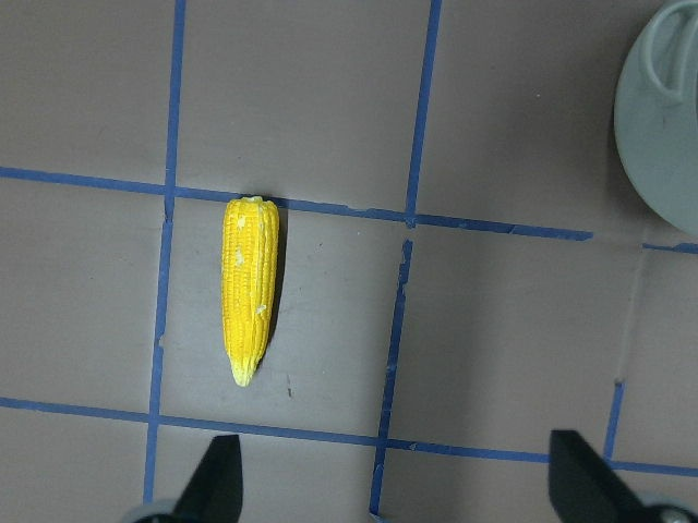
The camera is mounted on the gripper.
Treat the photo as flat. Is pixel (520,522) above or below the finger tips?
below
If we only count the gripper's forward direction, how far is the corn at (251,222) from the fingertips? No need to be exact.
roughly 31 cm
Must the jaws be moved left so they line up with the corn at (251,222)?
yes
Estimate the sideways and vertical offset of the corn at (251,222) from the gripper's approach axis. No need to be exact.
10 cm left; 6 cm up
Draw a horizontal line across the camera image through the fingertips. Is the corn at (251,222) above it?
yes
